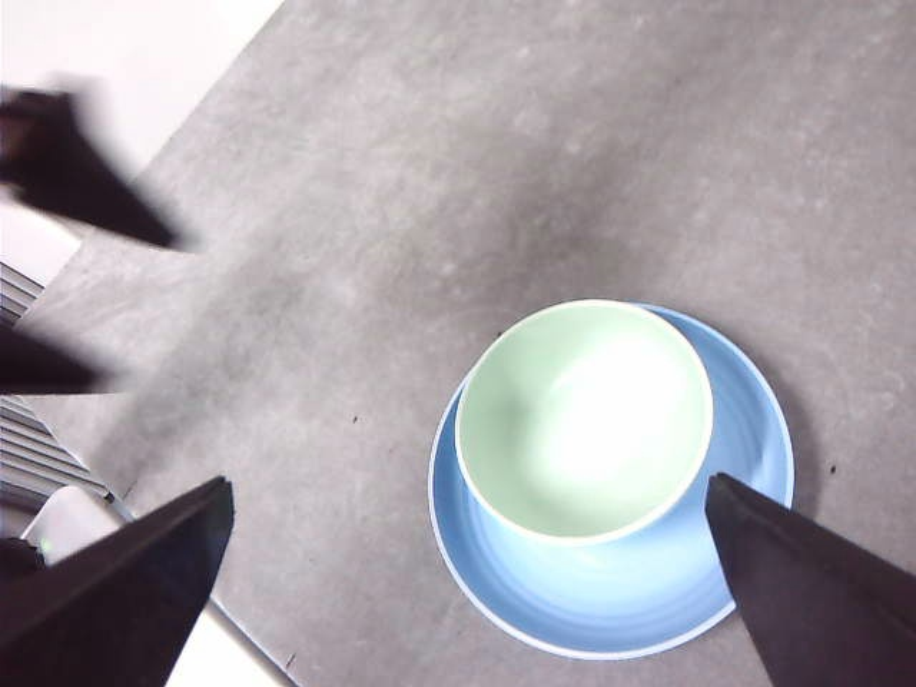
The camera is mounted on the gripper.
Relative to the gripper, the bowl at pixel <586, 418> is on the right.
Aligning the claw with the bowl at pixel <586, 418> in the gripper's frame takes 7 cm right and 11 cm down.
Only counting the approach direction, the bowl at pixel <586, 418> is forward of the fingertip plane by 25 cm.
